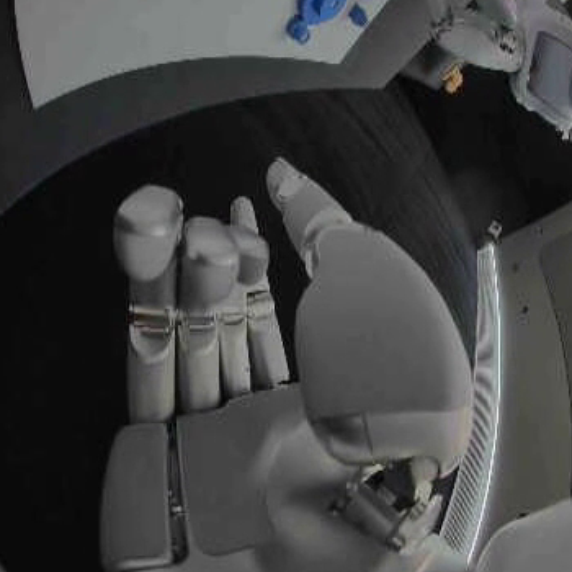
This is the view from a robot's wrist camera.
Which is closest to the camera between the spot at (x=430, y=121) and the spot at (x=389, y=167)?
The spot at (x=389, y=167).
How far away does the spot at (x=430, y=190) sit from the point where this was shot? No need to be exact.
1.6 m.
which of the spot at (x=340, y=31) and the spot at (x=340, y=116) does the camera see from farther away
The spot at (x=340, y=116).
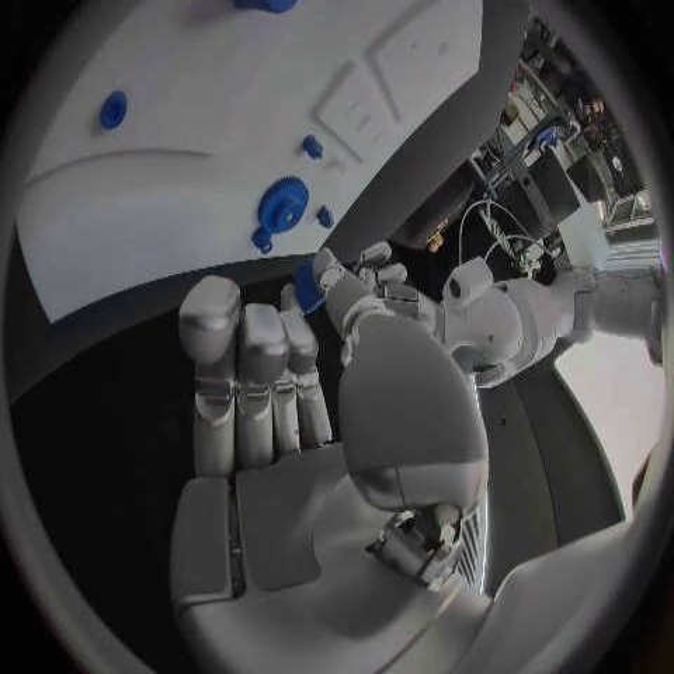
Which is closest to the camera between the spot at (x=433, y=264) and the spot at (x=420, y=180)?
The spot at (x=420, y=180).
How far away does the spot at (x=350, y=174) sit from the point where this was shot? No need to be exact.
0.2 m.
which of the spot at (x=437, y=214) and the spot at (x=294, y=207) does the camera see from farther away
The spot at (x=437, y=214).
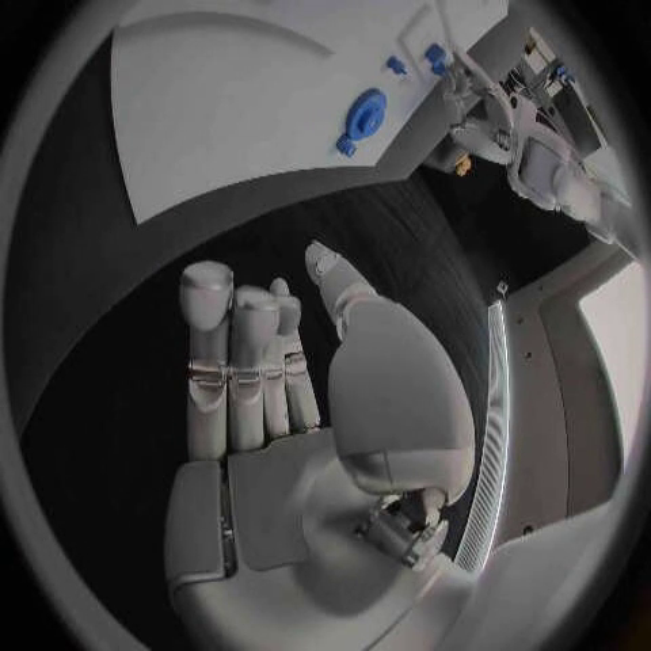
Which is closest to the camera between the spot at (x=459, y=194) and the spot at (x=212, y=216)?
The spot at (x=212, y=216).
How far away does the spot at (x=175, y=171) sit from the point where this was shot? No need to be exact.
0.1 m.
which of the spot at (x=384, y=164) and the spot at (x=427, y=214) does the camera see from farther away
The spot at (x=427, y=214).
